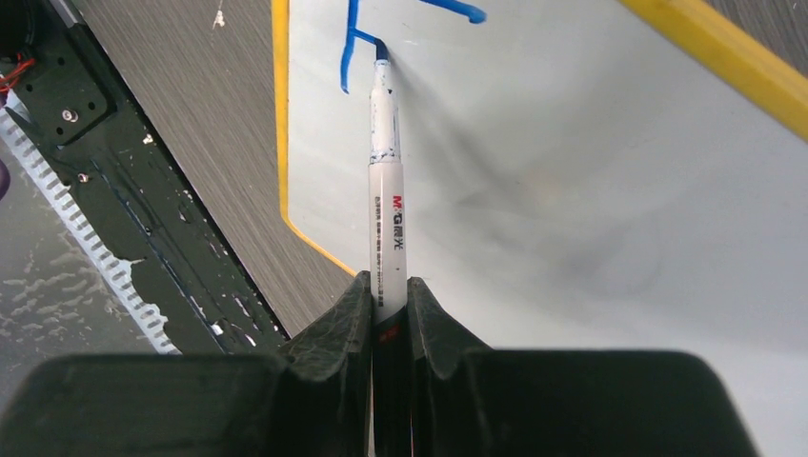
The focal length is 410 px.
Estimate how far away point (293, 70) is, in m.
0.150
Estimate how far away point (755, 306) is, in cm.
12.1
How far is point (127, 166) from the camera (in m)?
0.354
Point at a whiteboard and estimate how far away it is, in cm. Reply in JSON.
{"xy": [607, 181], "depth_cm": 11.2}
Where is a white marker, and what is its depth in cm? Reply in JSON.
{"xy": [385, 170], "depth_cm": 11.6}
